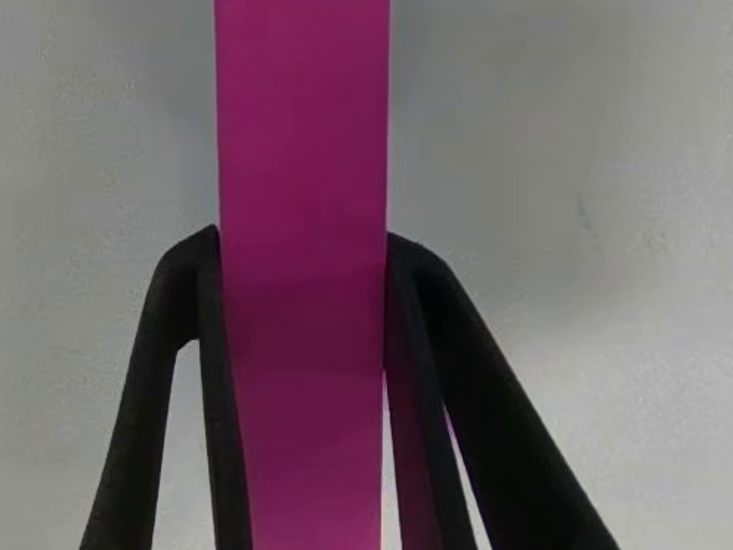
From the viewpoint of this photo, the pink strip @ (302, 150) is 11 cm away.
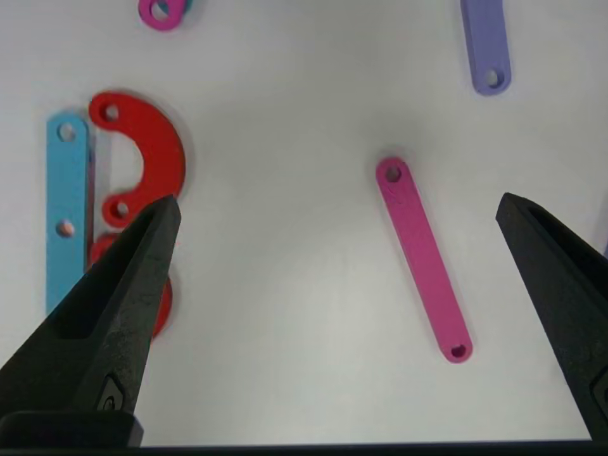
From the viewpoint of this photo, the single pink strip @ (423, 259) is 23 cm away.
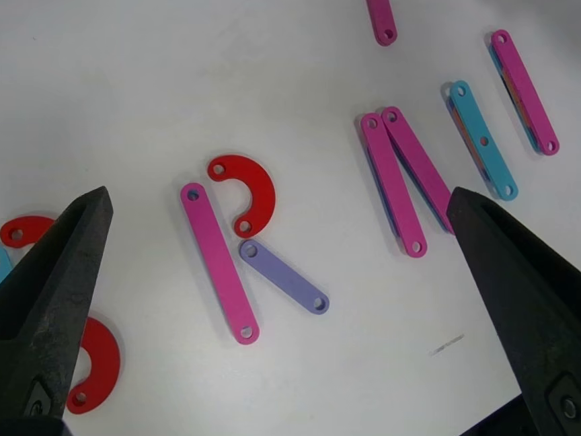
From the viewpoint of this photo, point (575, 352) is 8 cm away.
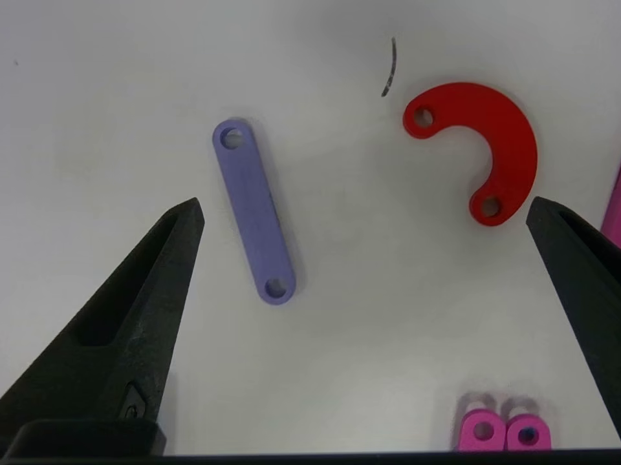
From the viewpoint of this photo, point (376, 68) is 19 cm away.
